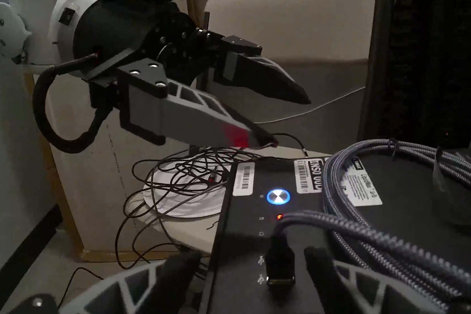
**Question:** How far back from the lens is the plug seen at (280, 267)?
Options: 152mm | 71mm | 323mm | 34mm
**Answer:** 152mm

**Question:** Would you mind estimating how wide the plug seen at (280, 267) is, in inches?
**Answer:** 0.7in

